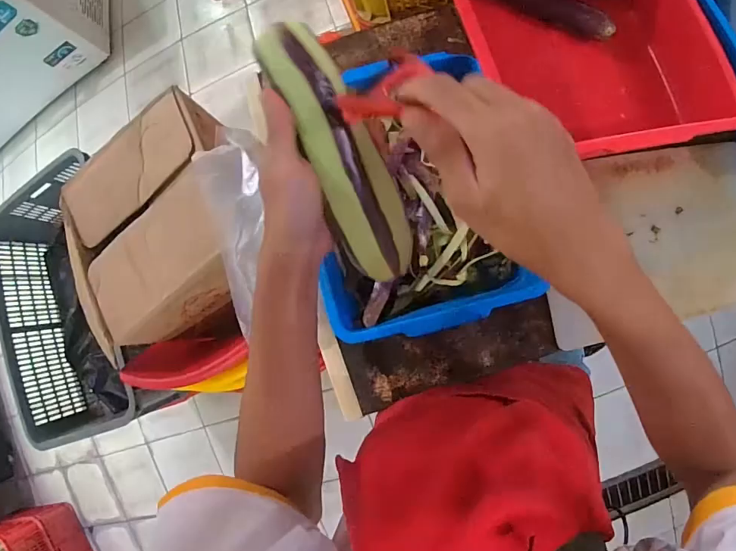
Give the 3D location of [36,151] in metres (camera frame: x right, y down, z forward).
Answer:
(-1.740, -0.684, 1.918)

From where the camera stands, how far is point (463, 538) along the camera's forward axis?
0.24 m

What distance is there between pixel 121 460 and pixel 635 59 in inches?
88.85

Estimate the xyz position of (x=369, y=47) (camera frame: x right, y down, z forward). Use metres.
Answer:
(-0.005, -0.328, 0.613)

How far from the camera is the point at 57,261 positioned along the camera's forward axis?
3.715 feet

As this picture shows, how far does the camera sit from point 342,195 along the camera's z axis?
12.47 inches

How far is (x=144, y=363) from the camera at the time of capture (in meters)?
0.70

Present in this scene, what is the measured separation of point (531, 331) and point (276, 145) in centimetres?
39.3

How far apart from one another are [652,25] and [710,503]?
2.066 feet

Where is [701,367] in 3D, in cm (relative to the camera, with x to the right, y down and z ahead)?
(21.1, 5.4, 23.7)

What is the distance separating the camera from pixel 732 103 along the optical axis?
0.41 metres

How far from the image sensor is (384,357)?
57.9 cm

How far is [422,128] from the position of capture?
0.848 feet

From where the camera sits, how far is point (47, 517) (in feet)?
5.34

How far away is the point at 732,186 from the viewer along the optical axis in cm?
49.9

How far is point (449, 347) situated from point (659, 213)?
1.082ft
